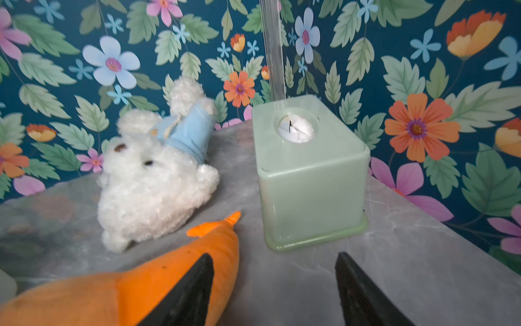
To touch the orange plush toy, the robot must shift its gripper 0.115 m to the left, 0.031 m down and 0.000 m forward.
